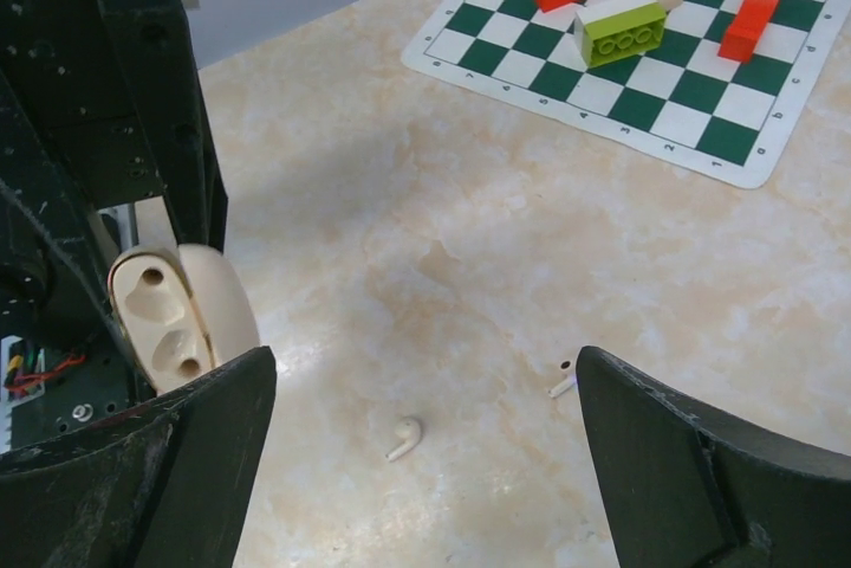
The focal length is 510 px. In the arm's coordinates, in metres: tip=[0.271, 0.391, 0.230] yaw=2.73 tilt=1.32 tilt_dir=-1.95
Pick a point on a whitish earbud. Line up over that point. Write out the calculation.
Whitish earbud: pixel (409, 428)
Spot straight below the gripper: (478, 455)
Gap right in the image ≈ -0.046 m
Gap up in the image ≈ 0.018 m
Image right, in the arm's axes = (cos(yaw), sin(yaw)) = (cos(2.73), sin(2.73)) = (-0.916, 0.400)
Image up, in the arm's axes = (-sin(yaw), cos(yaw)) = (-0.400, -0.916)
Move = gap right × image right + gap up × image up = -0.046 × (-0.916, 0.400) + 0.018 × (-0.400, -0.916) = (0.035, -0.035) m
Target = tip + move = (0.271, 0.391) + (0.035, -0.035) = (0.306, 0.356) m
Length of the move = √(0.035² + (-0.035)²) = 0.049 m
Lined up to begin with (within 0.02 m)? 0.049 ≥ 0.02, so no
